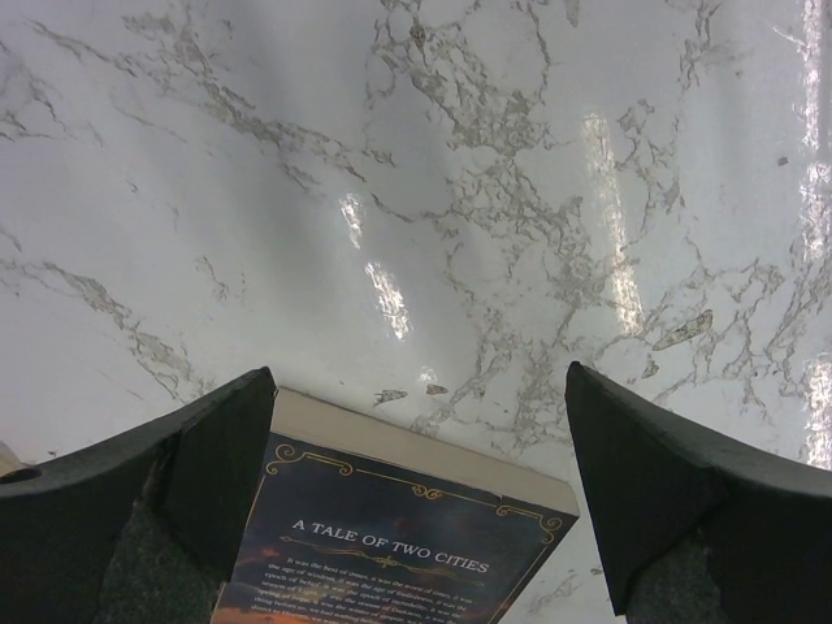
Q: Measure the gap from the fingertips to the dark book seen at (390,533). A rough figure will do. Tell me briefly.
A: Something like 0.11 metres.
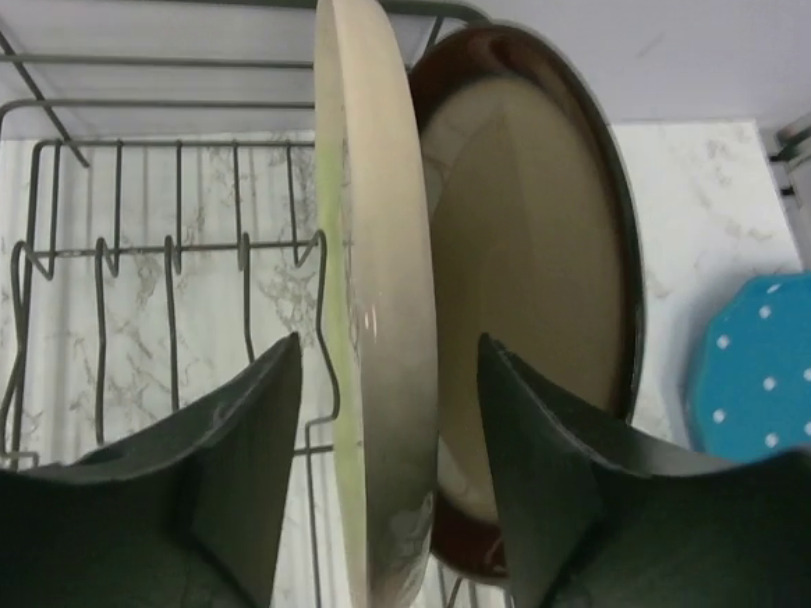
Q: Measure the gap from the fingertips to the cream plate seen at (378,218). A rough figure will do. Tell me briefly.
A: Something like 0.05 metres.
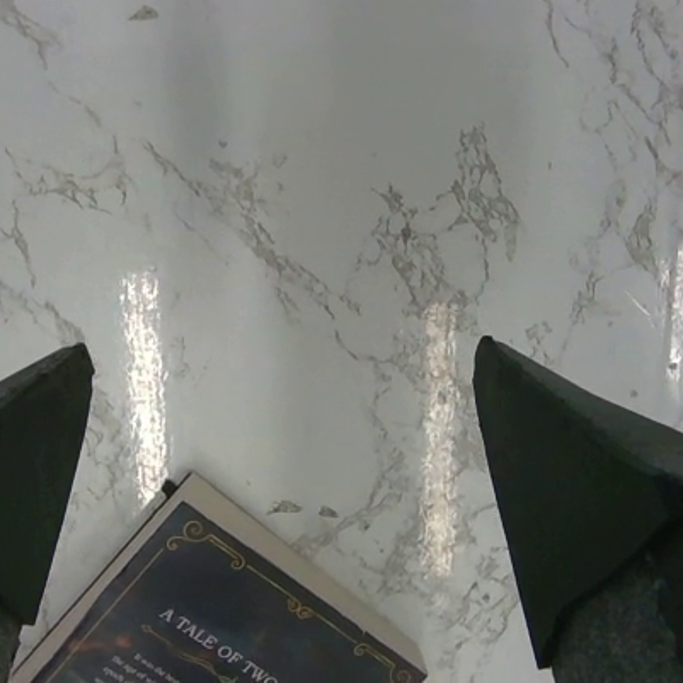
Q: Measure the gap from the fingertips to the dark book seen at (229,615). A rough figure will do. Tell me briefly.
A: Something like 0.20 metres.
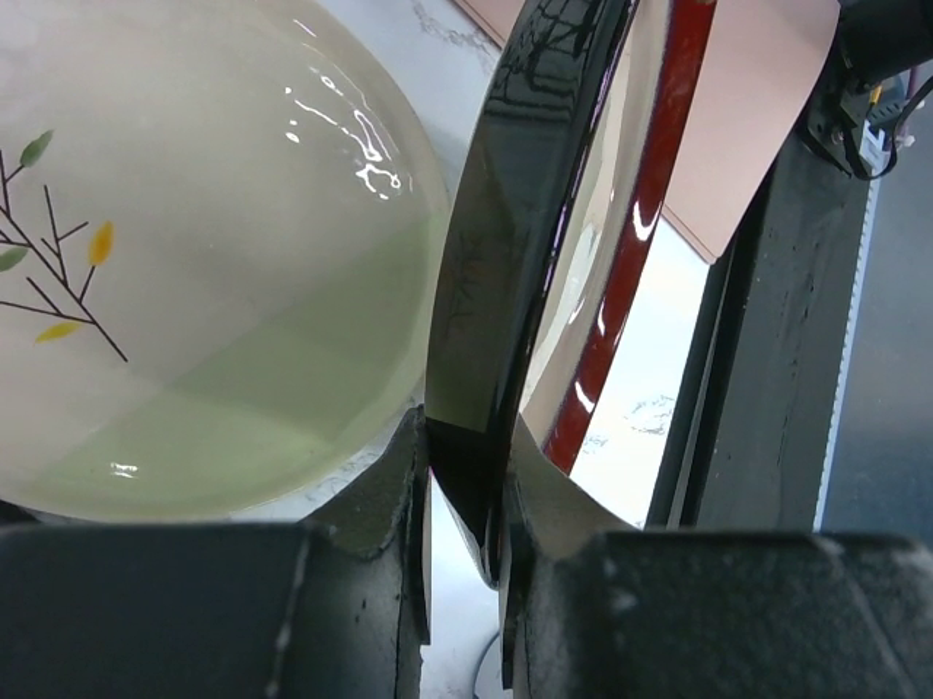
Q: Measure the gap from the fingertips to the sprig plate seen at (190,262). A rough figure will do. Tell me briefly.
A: Something like 0.13 metres.
